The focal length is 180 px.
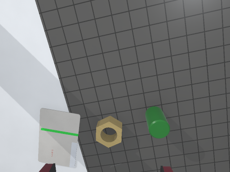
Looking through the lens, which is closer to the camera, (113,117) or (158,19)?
(158,19)

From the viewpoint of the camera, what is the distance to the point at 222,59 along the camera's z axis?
20.8cm

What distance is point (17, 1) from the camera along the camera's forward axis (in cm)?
20.4

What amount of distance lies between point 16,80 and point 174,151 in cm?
22.8

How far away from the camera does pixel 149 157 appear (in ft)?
0.821

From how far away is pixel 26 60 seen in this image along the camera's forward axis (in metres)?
0.222

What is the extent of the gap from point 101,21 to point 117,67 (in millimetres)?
56

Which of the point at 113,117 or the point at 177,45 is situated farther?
the point at 113,117

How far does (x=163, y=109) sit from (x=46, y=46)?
0.163m

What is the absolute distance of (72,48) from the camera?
21.4 centimetres

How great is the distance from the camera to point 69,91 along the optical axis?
0.229 m

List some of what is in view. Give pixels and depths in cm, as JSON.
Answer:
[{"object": "card", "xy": [58, 137], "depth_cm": 24.9}, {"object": "nut", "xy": [107, 138], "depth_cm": 23.6}, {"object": "cylinder", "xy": [157, 122], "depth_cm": 19.1}]

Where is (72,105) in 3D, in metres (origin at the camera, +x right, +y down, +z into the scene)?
(-0.055, 0.026, 0.235)

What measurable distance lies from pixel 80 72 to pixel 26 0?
10.0 centimetres

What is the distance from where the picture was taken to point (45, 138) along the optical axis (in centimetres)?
25.0

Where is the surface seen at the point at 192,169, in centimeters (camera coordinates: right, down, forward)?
(10.9, 11.8, 25.2)

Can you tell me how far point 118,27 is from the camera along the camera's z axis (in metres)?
0.204

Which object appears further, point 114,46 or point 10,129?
point 10,129
